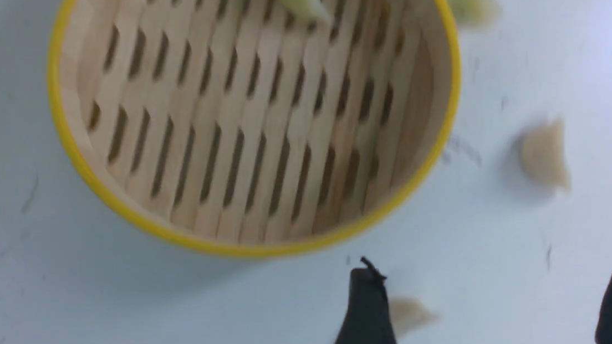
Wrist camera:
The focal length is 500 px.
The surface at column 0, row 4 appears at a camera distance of 0.323 m.
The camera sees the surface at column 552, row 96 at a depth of 0.361 m.
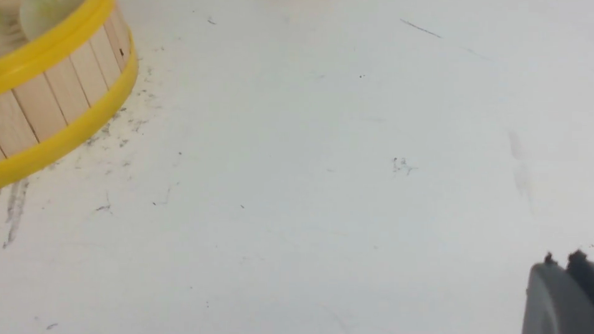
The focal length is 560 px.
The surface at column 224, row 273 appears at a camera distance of 0.267 m.
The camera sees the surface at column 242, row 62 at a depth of 0.401 m.
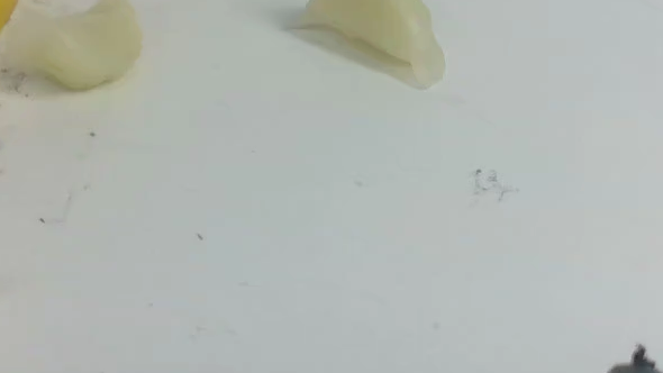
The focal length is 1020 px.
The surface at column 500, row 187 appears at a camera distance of 0.307 m.
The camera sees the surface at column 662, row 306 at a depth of 0.270 m.
